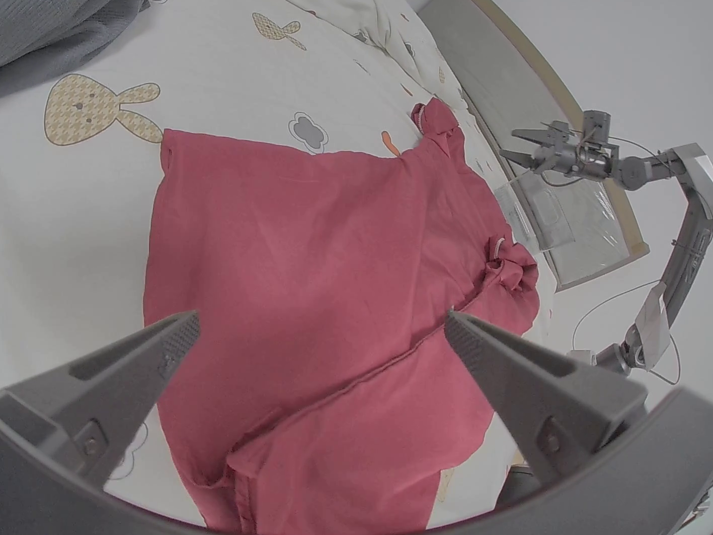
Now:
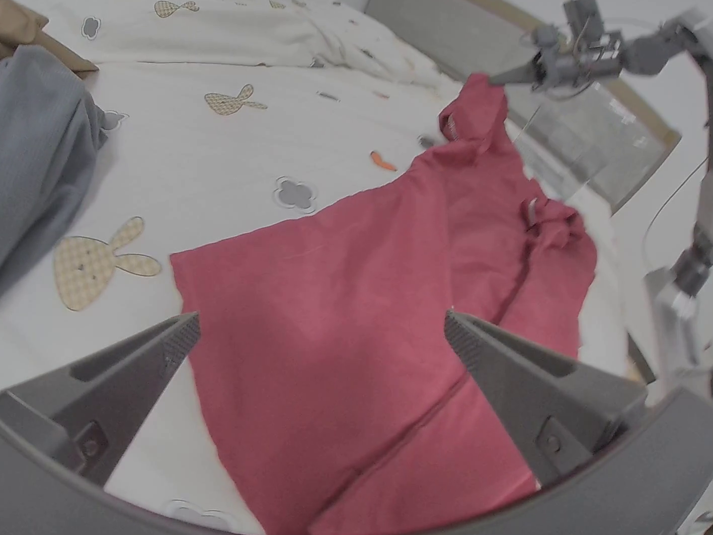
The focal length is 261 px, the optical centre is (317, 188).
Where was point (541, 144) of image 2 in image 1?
[520, 203]
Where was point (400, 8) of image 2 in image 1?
[451, 26]
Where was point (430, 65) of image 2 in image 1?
[457, 87]
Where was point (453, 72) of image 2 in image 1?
[471, 103]
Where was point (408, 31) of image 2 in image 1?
[449, 50]
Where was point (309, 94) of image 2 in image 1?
[345, 57]
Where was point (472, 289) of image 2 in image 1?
[429, 284]
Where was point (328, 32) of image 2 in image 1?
[383, 13]
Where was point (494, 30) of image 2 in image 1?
[526, 85]
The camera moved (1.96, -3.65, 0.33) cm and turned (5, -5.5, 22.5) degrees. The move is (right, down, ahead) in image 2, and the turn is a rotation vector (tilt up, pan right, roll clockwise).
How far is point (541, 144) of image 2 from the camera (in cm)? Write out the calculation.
Match in image 1: (520, 203)
Lens distortion: too large to triangulate
Depth by eye ≈ 53.6 cm
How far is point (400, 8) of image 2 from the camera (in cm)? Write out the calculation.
Match in image 1: (451, 26)
Lens distortion: too large to triangulate
Depth by eye ≈ 109.8 cm
